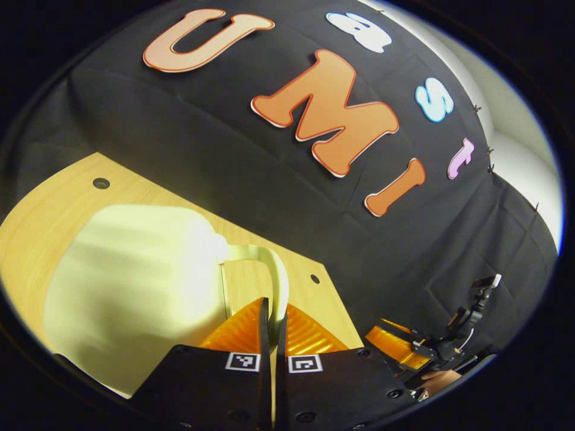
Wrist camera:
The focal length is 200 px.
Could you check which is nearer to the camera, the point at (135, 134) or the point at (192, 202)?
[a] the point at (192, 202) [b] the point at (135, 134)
b
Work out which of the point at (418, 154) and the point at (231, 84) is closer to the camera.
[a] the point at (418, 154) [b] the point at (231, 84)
b
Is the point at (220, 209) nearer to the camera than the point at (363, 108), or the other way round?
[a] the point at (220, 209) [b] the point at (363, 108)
b
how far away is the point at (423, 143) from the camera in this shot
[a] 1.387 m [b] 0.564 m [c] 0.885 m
b
